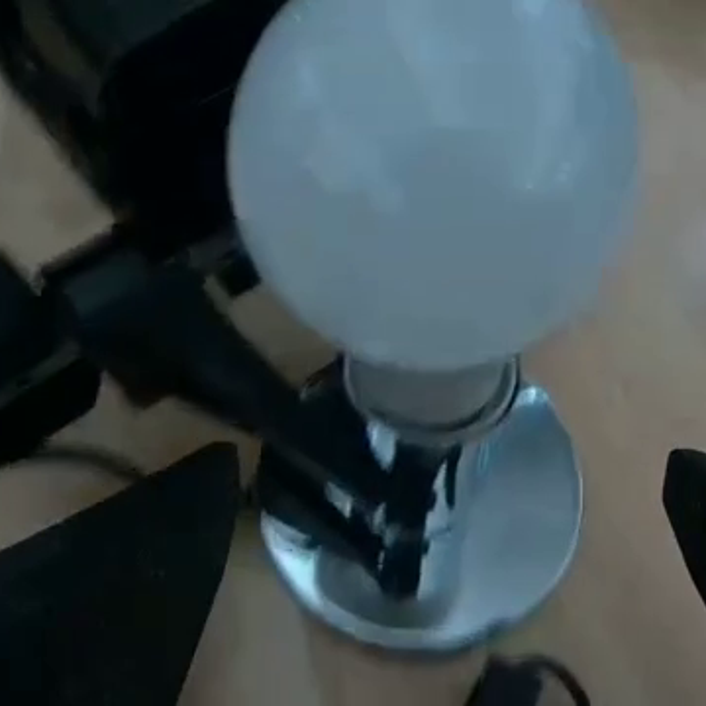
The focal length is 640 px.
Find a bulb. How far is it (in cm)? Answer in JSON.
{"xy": [432, 128], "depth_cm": 7.5}
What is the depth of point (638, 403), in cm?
22.6
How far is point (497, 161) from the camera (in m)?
0.077
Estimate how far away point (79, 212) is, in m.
0.271
